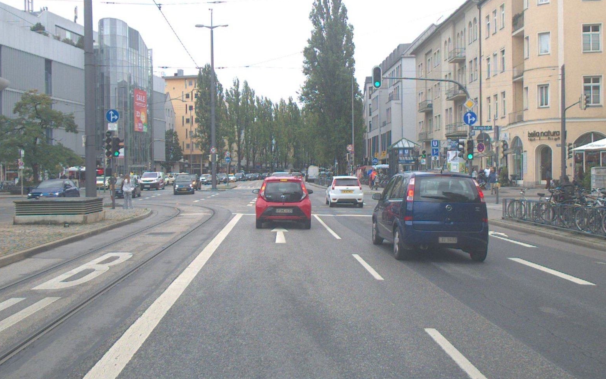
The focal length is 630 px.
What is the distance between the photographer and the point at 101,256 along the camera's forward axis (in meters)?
11.8

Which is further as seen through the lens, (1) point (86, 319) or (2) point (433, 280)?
(2) point (433, 280)

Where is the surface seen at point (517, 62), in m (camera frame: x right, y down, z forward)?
(18.61, -10.51, 54.88)

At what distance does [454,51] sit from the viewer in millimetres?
72888

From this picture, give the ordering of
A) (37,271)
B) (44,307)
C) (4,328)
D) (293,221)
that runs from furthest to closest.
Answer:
(293,221)
(37,271)
(44,307)
(4,328)

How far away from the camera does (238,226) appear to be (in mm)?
18402

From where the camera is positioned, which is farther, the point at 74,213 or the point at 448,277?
the point at 74,213

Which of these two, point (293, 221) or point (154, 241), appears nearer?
point (154, 241)

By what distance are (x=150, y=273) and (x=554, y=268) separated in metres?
6.74

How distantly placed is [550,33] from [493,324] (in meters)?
47.3

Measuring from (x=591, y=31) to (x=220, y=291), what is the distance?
5215cm

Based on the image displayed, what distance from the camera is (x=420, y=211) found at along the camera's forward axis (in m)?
11.0

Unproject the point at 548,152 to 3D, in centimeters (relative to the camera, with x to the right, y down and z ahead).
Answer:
(2133, -311, 5514)

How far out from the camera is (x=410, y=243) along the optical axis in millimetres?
11127

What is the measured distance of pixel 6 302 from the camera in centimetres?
741

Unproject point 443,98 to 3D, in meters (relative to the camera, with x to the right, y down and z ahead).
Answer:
(17.23, -10.61, 77.47)

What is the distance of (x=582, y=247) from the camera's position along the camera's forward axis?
14.4 m

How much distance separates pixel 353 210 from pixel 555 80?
28.9m

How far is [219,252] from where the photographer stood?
1232 cm

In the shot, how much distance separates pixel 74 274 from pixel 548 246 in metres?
10.4

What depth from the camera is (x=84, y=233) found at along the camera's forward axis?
49.6 feet

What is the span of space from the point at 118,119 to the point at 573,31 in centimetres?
3630

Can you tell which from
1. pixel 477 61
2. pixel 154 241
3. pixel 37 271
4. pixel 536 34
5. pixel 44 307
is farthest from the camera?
pixel 477 61
